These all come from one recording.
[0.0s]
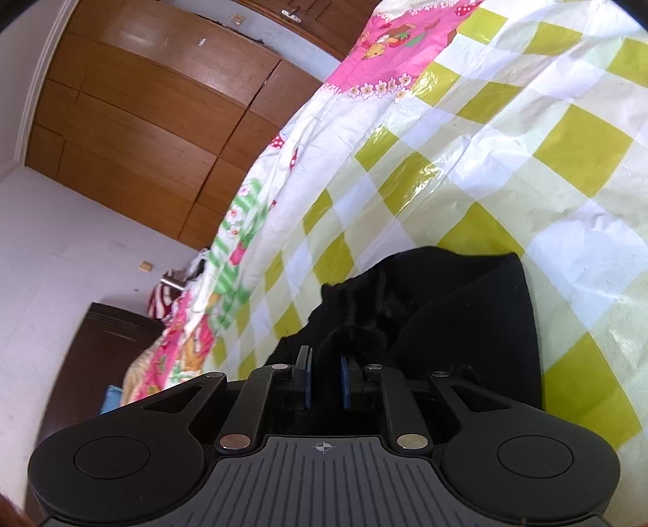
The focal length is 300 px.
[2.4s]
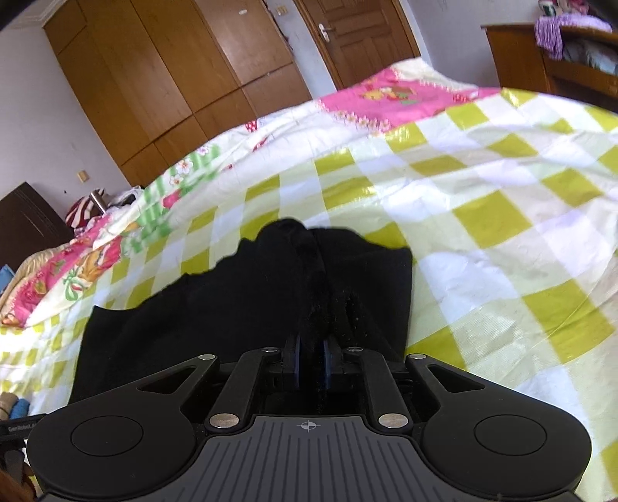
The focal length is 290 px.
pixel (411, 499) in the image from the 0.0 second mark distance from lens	0.04 m
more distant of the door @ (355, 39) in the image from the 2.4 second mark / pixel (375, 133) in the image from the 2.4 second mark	The door @ (355, 39) in the image from the 2.4 second mark
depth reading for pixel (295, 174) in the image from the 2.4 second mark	0.41 m
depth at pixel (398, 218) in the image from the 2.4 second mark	0.25 m
